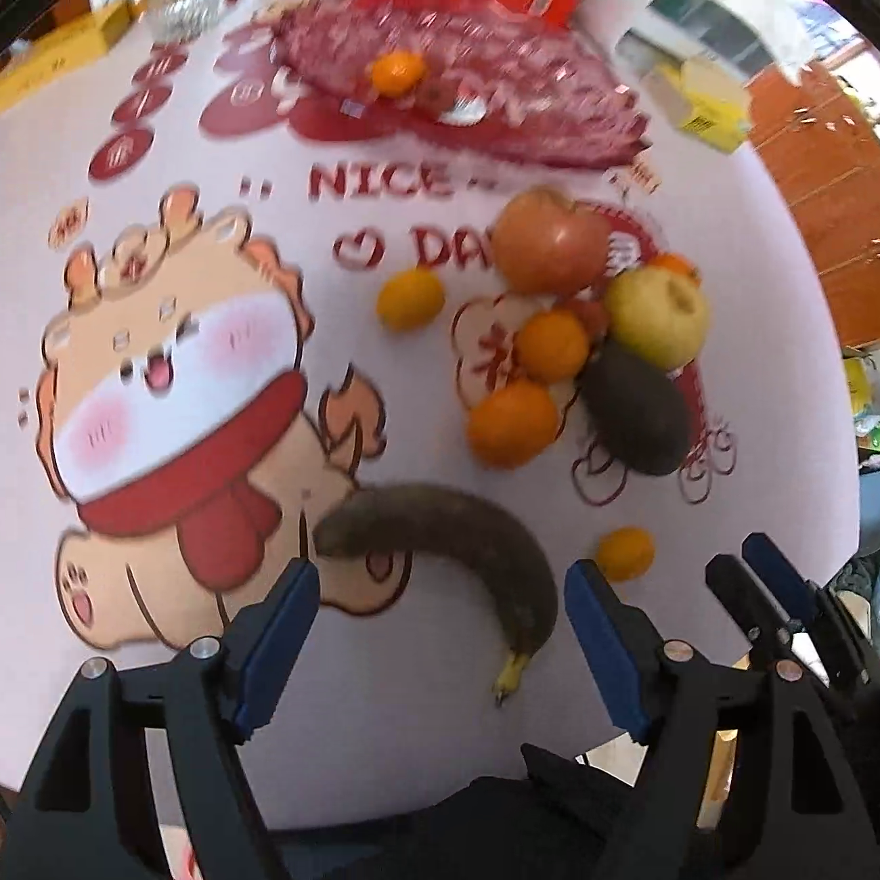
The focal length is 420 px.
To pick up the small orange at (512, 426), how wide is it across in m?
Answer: 0.045
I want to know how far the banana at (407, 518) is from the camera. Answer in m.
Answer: 0.181
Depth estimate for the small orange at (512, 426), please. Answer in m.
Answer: 0.186
